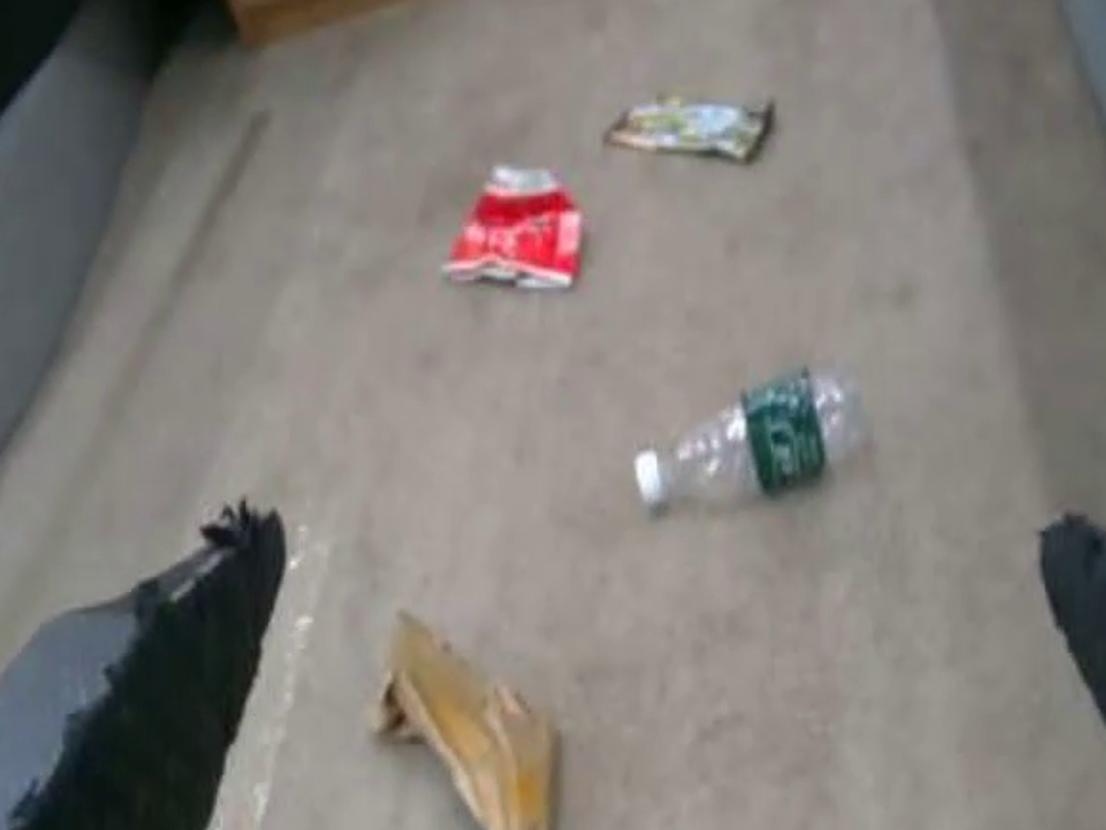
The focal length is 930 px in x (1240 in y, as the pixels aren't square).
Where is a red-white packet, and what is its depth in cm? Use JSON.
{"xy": [522, 238], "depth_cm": 99.5}
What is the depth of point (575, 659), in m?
0.70
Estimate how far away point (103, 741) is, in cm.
7.6
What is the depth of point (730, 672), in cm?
65.7
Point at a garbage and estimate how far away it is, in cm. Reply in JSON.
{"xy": [495, 743], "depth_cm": 62.5}
